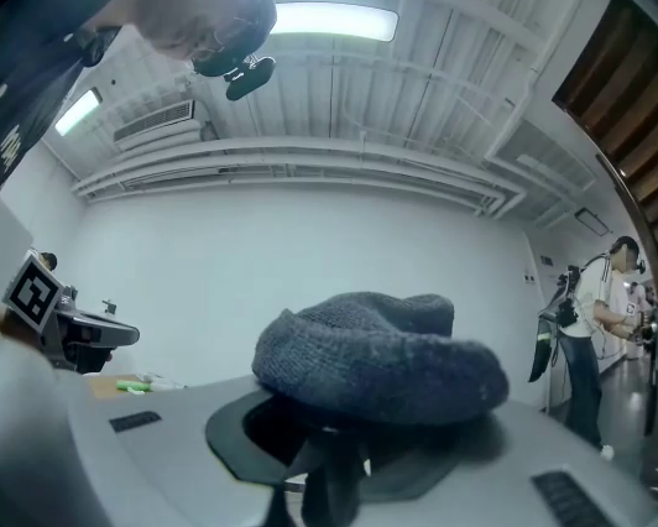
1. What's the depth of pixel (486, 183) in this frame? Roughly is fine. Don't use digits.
five feet
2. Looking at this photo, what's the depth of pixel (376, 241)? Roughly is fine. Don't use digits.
five feet
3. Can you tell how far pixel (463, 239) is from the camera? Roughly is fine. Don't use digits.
five feet
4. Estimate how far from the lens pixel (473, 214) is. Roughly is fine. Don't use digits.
six feet
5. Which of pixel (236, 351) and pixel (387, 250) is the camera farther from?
pixel (387, 250)
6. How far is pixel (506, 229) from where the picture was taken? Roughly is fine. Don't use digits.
five feet
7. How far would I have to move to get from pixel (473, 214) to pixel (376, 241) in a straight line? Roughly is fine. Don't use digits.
four feet
